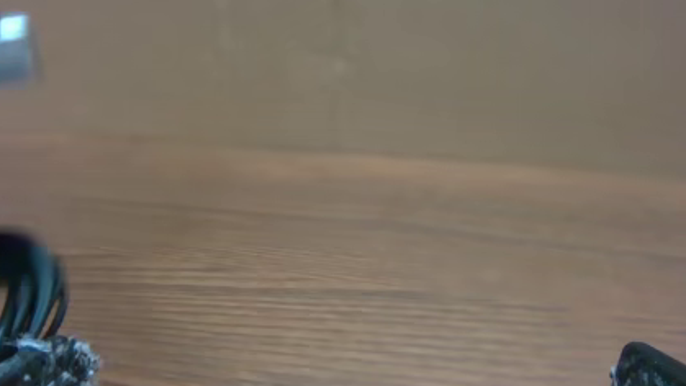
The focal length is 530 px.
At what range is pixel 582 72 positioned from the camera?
0.553m

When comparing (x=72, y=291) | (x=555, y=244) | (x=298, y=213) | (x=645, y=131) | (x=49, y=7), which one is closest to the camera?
(x=72, y=291)

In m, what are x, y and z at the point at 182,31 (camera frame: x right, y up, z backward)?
(-0.193, 0.195, -0.639)

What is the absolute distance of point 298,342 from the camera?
366mm

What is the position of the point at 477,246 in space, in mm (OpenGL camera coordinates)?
(117, -46, -463)

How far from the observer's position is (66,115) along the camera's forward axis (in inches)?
28.82

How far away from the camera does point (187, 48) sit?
64.7cm

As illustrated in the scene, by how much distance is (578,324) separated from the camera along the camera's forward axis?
0.370 metres

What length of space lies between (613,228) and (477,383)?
239 mm

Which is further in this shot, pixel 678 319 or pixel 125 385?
pixel 678 319

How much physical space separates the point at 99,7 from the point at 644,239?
2.148 feet

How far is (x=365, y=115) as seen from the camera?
2.070ft

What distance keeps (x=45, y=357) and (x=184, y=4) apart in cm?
60.9

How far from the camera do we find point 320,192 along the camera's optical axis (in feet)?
1.843

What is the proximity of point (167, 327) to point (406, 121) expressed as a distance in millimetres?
359

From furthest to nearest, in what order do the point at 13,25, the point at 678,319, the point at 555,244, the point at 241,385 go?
the point at 555,244 > the point at 678,319 > the point at 241,385 > the point at 13,25

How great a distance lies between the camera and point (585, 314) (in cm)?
37.8

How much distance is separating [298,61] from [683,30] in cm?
40.7

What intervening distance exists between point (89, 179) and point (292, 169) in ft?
0.755

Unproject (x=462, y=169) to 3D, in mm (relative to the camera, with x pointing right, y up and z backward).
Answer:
(136, 27, -601)

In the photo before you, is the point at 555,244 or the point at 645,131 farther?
the point at 645,131

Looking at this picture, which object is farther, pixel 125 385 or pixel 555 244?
pixel 555 244

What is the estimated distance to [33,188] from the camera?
0.592 meters
